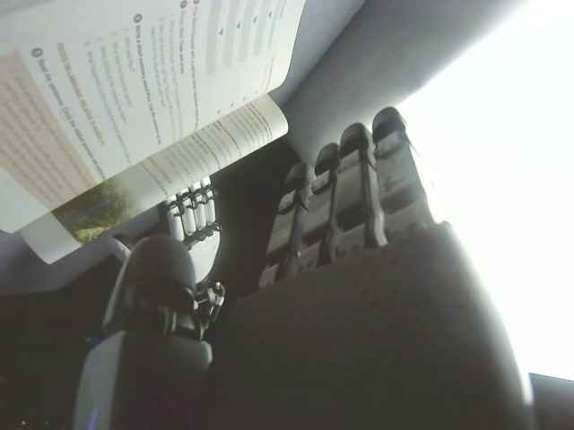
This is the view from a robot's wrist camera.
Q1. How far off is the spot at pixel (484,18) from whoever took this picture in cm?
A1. 28.8 cm.

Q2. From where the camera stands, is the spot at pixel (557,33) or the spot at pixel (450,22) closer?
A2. The spot at pixel (557,33).

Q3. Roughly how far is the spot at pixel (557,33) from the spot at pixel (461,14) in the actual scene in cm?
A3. 8.9 cm.

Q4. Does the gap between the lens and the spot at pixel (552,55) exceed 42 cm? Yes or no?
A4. No.

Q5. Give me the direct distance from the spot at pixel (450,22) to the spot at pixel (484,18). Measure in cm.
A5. 3.3 cm.

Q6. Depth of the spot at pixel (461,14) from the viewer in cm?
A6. 29.7 cm.

